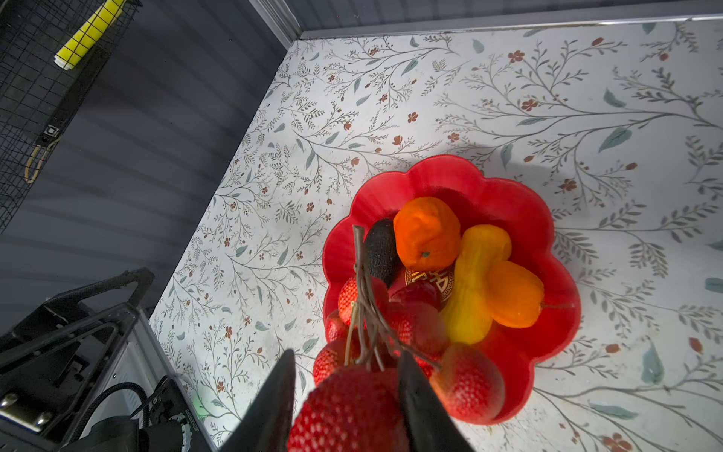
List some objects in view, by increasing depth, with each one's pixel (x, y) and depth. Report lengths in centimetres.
orange fruit: [516, 295]; 21.2 cm
yellow squash: [467, 317]; 24.2 cm
orange fruit: [427, 230]; 25.4 cm
red scalloped bowl: [509, 205]; 25.6 cm
dark green avocado: [383, 261]; 29.6 cm
yellow cylinder: [76, 48]; 30.0 cm
black tool: [52, 132]; 31.2 cm

